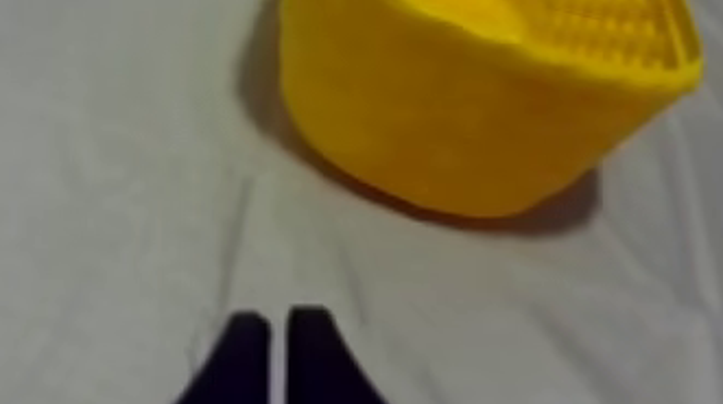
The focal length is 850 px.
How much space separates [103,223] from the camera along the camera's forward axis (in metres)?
0.310

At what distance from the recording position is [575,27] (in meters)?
0.443

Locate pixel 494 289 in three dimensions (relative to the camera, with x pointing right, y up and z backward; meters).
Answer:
(0.056, -0.037, -0.354)

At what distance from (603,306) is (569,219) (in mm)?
48

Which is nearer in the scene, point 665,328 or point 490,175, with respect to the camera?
point 490,175

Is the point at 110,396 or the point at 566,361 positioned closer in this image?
the point at 110,396

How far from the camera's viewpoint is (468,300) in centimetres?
34.6

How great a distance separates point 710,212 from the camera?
1.434ft

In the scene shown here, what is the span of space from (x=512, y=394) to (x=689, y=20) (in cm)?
17.6

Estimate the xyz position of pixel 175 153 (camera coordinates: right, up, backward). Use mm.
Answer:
(-76, 19, -342)

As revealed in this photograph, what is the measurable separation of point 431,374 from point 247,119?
0.137m

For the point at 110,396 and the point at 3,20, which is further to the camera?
the point at 3,20

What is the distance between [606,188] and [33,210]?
0.895ft

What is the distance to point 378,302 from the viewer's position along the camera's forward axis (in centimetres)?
33.1

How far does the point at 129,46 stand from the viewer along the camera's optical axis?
37.1 cm

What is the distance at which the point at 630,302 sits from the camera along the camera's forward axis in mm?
375

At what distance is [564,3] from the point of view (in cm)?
45.8

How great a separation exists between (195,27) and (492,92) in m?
0.165

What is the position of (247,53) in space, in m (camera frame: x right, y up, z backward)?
(-0.053, 0.070, -0.394)

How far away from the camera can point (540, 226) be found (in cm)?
38.7

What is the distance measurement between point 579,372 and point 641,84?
12.3 centimetres

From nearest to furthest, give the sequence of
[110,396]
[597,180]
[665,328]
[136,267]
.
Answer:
[110,396]
[136,267]
[665,328]
[597,180]

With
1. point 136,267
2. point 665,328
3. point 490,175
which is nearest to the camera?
point 136,267
